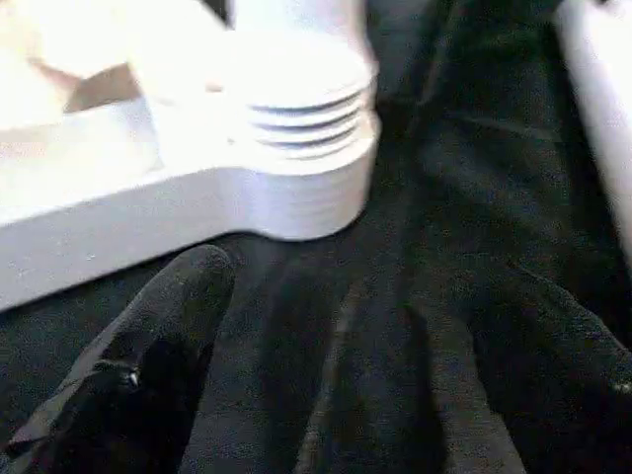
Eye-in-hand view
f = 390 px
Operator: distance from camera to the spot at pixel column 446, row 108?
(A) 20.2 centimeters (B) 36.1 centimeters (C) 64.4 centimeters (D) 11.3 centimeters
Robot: A
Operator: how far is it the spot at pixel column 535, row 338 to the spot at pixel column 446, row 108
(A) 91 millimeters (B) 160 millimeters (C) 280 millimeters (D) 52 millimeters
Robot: B
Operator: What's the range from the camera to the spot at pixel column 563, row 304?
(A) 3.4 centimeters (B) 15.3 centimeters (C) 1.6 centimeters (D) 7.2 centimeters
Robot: D
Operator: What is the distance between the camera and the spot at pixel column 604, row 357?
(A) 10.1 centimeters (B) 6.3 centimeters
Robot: B
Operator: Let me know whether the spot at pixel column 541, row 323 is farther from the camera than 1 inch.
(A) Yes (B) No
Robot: A
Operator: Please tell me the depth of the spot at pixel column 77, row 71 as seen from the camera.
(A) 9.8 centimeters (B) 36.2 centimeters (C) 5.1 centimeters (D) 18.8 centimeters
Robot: D
